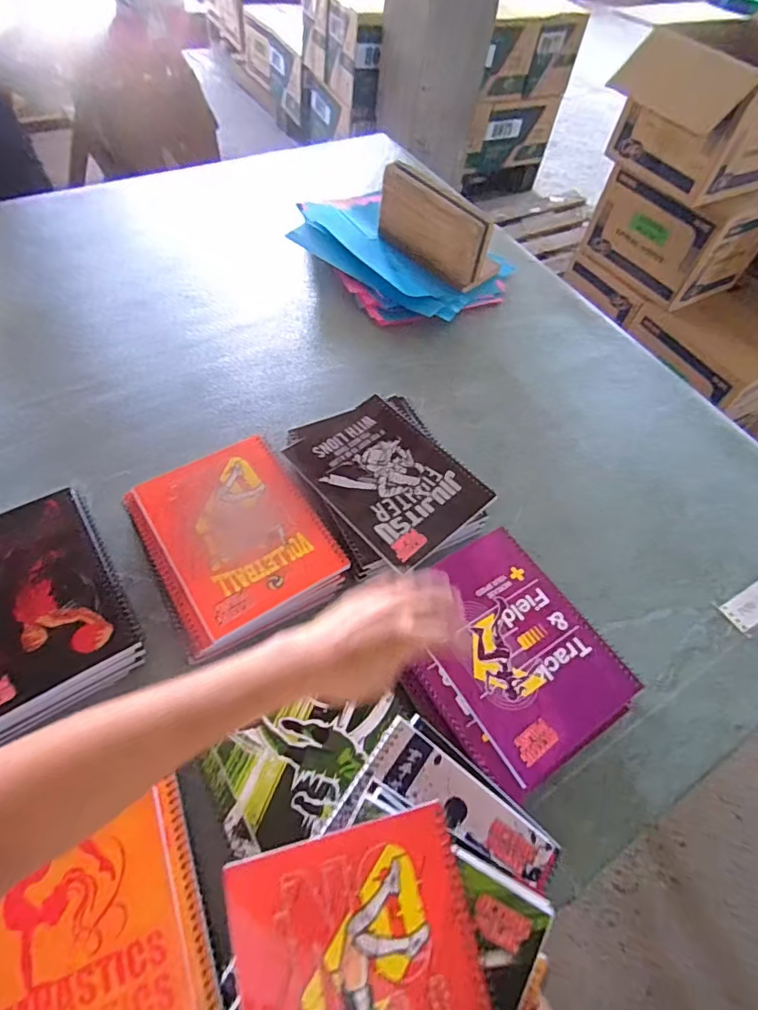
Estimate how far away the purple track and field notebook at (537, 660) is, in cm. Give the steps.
Edges: (437, 563), (590, 742)
Physical span ≈ 21.5 cm
Apparent span = √((590 - 437)² + (742 - 563)²) = 235 px
Focal length ≈ 510 px
Distance = focal length · physical span / apparent span = 510 · 21.5 / 235 = 46.7 cm
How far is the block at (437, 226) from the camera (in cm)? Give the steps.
Edges: (381, 189), (497, 270)
Physical span ≈ 22.1 cm
Apparent span = √((497 - 381)² + (270 - 189)²) = 141 px
Distance = focal length · physical span / apparent span = 510 · 22.1 / 141 = 79.9 cm
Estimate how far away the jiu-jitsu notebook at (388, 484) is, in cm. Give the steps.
Edges: (335, 415), (427, 561)
Physical span ≈ 19.3 cm
Apparent span = √((427 - 335)² + (561 - 415)²) = 173 px
Distance = focal length · physical span / apparent span = 510 · 19.3 / 173 = 56.9 cm
